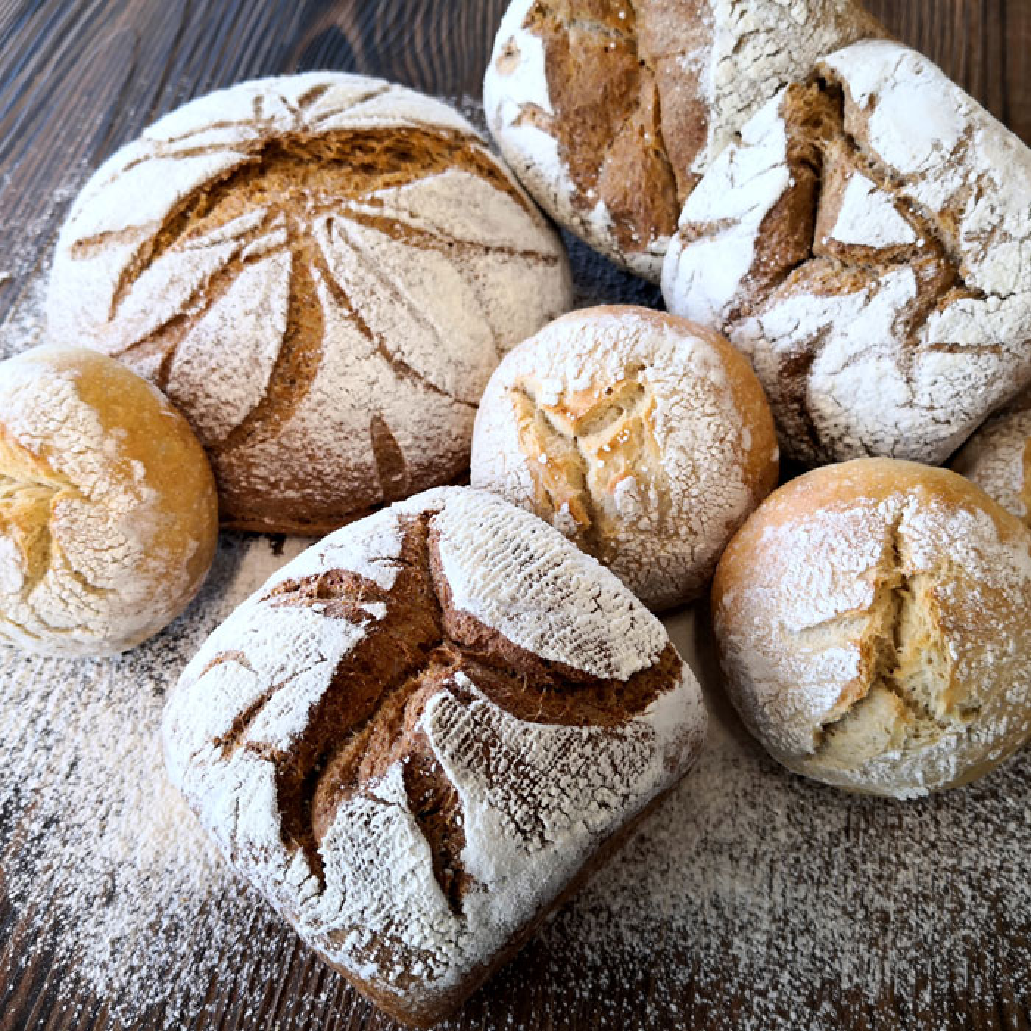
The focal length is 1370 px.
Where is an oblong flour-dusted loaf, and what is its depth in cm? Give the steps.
Position in the image: (429, 740)
Edge pixels: (248, 877), (623, 589)
Size in the image = sqrt((623 - 248)^2 + (877 - 589)^2) = 473 px
Physical size: about 14.0 cm
Depth = focal length * physical size / size in the image = 1370 * 14.0 / 473 = 40.5 cm
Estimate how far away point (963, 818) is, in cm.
47.6
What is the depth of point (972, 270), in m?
0.455
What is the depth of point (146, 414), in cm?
47.9
